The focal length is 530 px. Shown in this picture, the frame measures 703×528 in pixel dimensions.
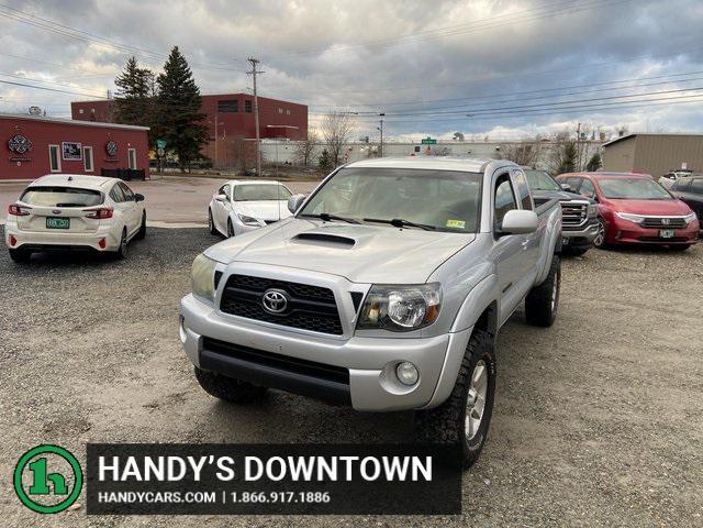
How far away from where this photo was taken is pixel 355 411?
12.9ft

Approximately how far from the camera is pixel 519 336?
5805mm

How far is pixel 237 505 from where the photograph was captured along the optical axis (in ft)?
9.48

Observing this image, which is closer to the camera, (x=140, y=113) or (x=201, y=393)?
(x=201, y=393)

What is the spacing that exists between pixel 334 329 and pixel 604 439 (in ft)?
7.09

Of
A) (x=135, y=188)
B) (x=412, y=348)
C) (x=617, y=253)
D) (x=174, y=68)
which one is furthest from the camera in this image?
(x=174, y=68)

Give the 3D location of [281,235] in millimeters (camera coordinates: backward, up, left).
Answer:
(-3621, 191, 476)

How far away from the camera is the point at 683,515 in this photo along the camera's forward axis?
2.81m

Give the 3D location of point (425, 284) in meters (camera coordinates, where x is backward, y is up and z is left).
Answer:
(-2.78, -0.11, -0.39)

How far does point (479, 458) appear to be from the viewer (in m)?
3.35

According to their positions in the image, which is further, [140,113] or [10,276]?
[140,113]

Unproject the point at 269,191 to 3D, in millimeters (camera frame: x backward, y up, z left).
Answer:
(-12266, 1663, 1892)

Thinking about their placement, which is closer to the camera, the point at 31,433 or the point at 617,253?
the point at 31,433

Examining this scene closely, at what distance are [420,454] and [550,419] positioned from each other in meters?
1.29

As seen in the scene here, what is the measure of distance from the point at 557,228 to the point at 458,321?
3.90 meters

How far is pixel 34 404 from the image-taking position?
12.9ft

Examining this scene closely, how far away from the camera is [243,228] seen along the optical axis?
10.4 meters

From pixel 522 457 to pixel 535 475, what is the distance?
0.69 feet

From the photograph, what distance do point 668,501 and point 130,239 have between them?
9759mm

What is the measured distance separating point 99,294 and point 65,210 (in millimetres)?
2095

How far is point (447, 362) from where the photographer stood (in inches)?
108

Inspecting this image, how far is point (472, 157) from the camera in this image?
15.5 ft

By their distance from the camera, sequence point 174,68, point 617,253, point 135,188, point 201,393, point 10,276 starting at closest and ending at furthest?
point 201,393, point 10,276, point 617,253, point 135,188, point 174,68
